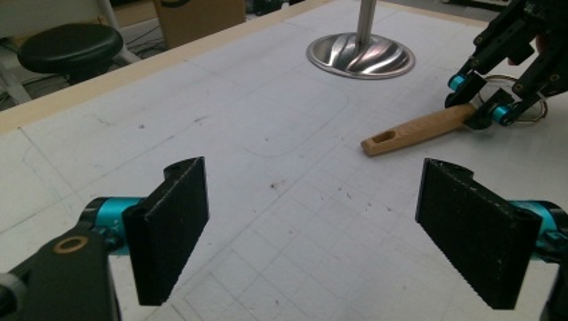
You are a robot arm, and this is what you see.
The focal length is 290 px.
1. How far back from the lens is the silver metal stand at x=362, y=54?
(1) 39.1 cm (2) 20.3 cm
1
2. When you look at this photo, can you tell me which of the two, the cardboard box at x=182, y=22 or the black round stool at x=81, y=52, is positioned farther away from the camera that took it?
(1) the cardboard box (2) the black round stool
1
